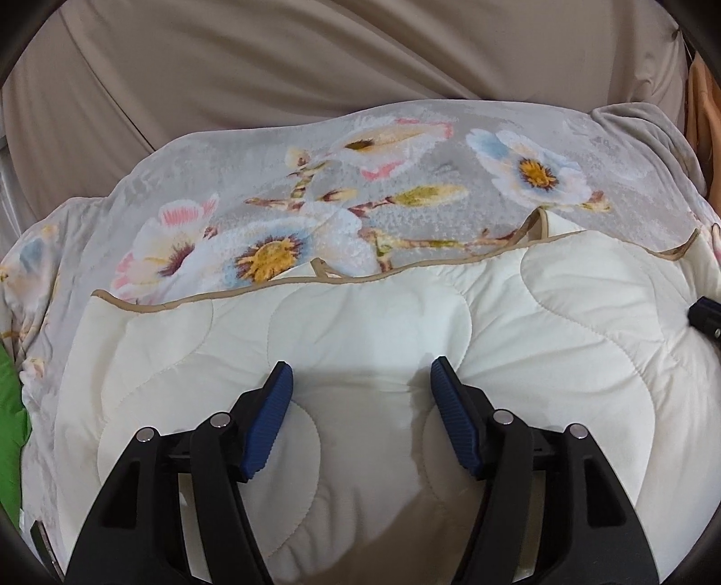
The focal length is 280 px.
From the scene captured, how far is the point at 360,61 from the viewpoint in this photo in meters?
0.316

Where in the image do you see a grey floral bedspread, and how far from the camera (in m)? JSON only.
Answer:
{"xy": [316, 171], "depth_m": 0.308}

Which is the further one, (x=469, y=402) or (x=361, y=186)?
(x=361, y=186)

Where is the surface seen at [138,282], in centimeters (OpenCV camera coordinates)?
(-27.6, -1.4, 26.5)

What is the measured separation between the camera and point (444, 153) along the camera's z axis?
28.4 cm

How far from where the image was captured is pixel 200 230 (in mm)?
294

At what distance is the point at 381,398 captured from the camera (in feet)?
0.392

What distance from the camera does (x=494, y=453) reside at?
0.207ft

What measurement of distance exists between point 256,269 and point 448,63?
17.19 inches

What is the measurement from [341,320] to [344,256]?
100mm

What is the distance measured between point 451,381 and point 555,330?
7.3cm

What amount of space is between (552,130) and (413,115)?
9.52 inches

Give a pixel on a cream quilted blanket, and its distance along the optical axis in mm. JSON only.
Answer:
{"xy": [360, 323], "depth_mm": 142}

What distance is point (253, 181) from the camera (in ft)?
1.137

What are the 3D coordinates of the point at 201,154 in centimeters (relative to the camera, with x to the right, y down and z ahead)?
(-25.9, -23.0, 35.9)

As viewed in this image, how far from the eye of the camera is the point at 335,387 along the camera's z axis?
12.6cm

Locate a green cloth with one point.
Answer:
(11,431)

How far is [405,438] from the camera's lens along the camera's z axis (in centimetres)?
10.5

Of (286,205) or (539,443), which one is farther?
(286,205)

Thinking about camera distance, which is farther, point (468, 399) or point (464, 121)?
point (464, 121)
